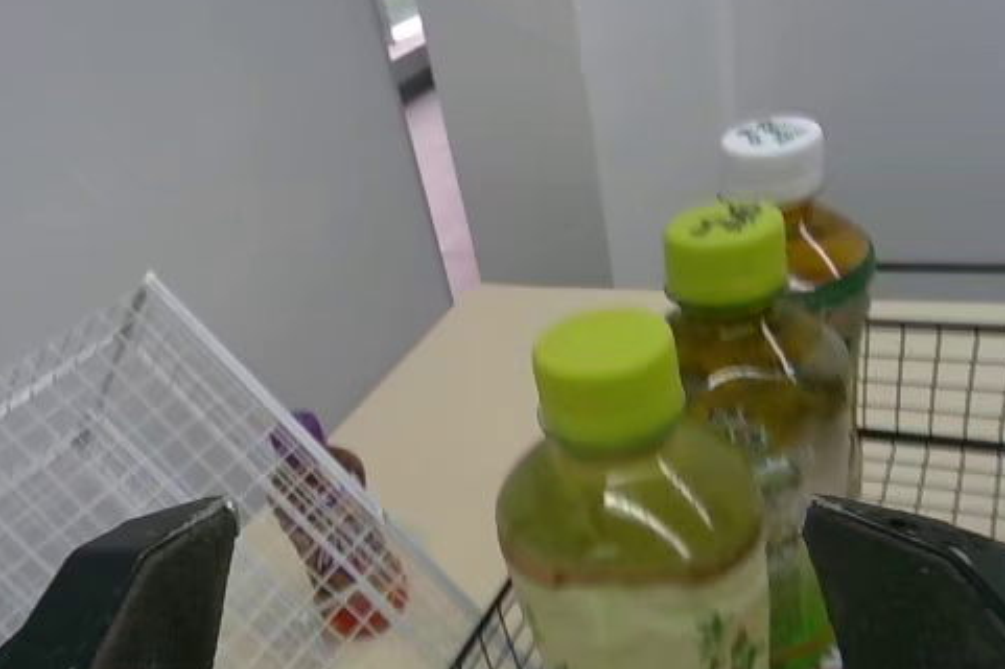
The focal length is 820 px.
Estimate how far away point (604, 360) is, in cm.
18.6
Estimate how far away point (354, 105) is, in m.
0.853
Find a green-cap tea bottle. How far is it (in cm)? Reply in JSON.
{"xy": [629, 515], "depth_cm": 19.7}
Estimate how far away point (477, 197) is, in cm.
94.9
